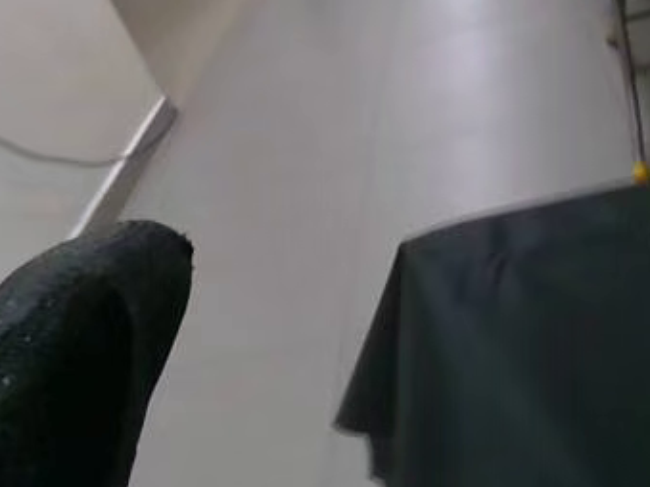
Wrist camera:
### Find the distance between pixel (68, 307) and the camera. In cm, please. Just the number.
7.6

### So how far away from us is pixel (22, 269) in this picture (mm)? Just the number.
82

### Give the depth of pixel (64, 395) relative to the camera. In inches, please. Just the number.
2.9

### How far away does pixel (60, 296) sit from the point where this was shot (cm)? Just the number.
7.7

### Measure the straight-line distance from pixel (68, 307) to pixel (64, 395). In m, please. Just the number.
0.008

